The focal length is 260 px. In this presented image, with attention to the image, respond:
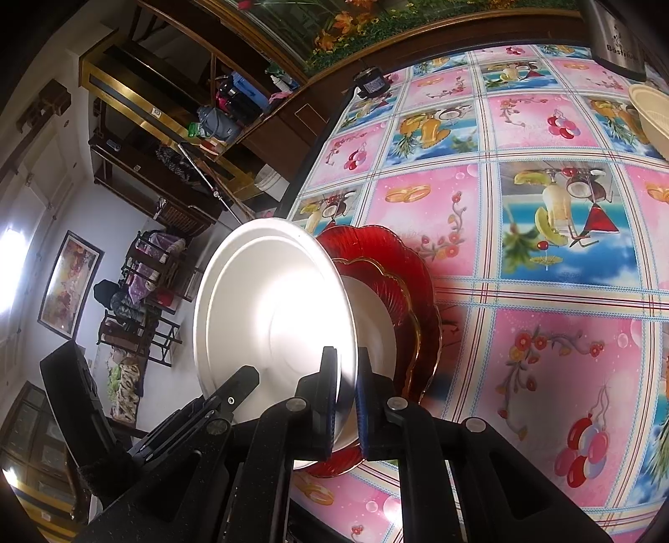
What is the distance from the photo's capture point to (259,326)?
0.203 meters

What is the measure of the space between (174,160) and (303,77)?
2827 millimetres

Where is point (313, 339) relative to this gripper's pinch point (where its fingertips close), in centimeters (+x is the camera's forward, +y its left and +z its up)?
(5.0, 2.1, 0.0)

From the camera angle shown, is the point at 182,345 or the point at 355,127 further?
the point at 182,345

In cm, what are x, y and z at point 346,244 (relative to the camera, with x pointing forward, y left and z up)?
(22.4, -0.4, 3.7)

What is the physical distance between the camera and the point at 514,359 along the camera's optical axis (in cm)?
13.7

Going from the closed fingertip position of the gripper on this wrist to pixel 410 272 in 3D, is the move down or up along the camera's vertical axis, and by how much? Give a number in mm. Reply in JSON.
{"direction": "up", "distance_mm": 47}

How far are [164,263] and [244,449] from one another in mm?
3159

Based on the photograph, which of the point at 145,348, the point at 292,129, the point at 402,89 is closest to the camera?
the point at 402,89

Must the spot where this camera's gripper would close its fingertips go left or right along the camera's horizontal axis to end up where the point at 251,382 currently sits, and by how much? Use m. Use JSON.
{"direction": "left", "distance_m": 0.065}

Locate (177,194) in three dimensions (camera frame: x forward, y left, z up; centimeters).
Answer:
(292.4, 232.3, 132.5)

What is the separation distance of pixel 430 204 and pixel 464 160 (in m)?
0.069

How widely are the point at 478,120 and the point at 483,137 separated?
4.0 cm

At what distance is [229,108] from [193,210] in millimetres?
2300

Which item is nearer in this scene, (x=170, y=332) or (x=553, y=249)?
(x=553, y=249)

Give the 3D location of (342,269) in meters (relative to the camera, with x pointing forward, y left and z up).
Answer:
(0.226, -0.001, 0.016)

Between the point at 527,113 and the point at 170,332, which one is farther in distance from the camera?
the point at 170,332

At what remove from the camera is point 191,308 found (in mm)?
2613

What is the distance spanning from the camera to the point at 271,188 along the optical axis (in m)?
1.872

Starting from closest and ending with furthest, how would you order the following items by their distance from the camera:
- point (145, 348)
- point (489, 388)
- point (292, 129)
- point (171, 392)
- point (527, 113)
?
point (489, 388), point (527, 113), point (292, 129), point (171, 392), point (145, 348)

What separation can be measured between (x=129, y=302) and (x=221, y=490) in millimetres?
3743

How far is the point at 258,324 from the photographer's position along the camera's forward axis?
8.00 inches

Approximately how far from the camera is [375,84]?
15.68 inches

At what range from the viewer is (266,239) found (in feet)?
0.533

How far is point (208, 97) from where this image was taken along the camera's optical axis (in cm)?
148.9

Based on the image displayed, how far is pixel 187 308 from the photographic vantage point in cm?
268.0

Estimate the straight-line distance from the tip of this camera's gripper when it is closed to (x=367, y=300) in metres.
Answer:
0.044
